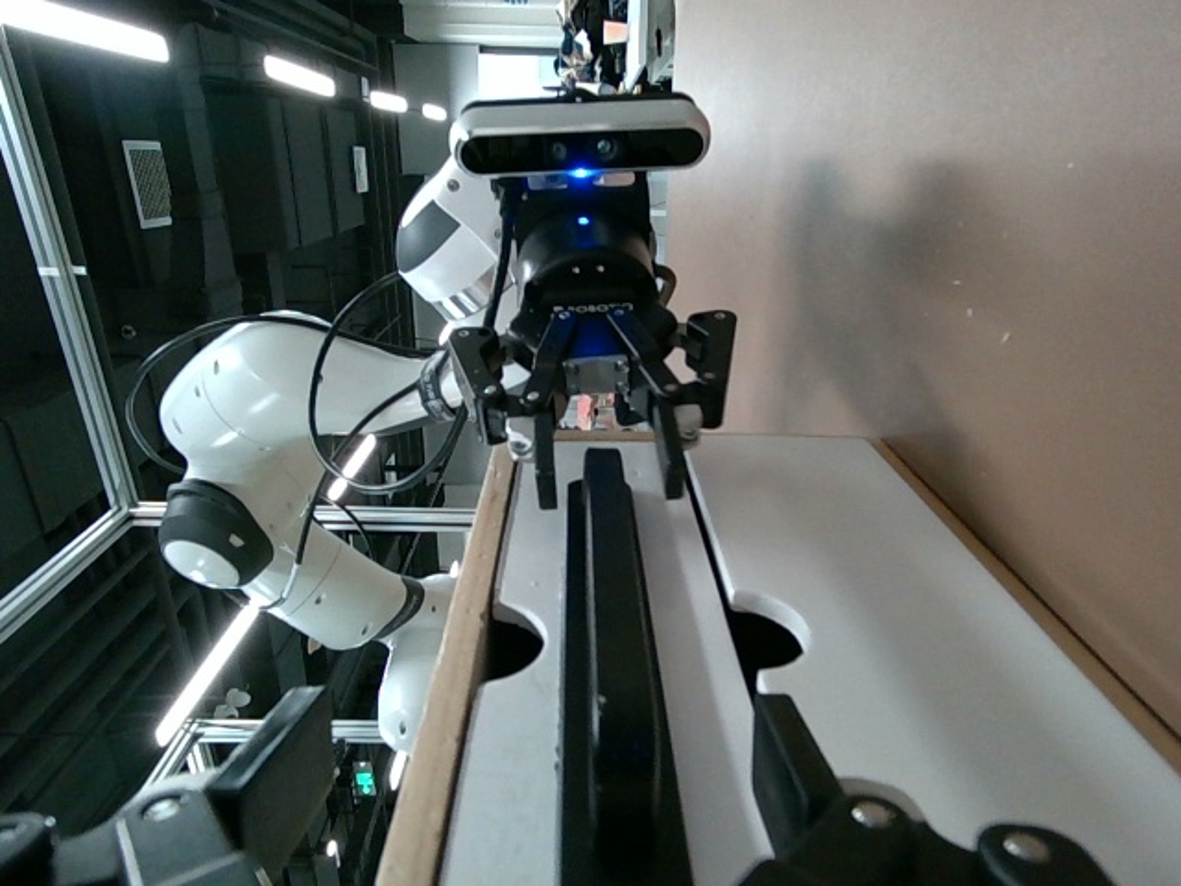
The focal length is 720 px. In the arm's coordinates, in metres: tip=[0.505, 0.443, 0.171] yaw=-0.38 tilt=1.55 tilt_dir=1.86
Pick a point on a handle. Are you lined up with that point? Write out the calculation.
Handle: at (609, 645)
Going straight down, the gripper lands: right of the image
Gap right in the image ≈ 0.010 m (as if seen from straight overhead; perspective puts the point's pixel left of the landing spot)
Gap up in the image ≈ 0.010 m
Image right, in the arm's axes = (cos(yaw), sin(yaw)) = (cos(-0.38), sin(-0.38)) = (0.929, -0.371)
Image up, in the arm's axes = (-sin(yaw), cos(yaw)) = (0.371, 0.929)
Move = gap right * image right + gap up * image up = 0.010 * (0.929, -0.371) + 0.010 * (0.371, 0.929) = (0.013, 0.006) m
Goal = tip + move = (0.505, 0.443) + (0.013, 0.006) = (0.518, 0.449) m
Length of the move = sqrt(0.013^2 + 0.006^2) = 0.014 m
Lined up (within 0.02 m)? 0.014 < 0.02, so yes
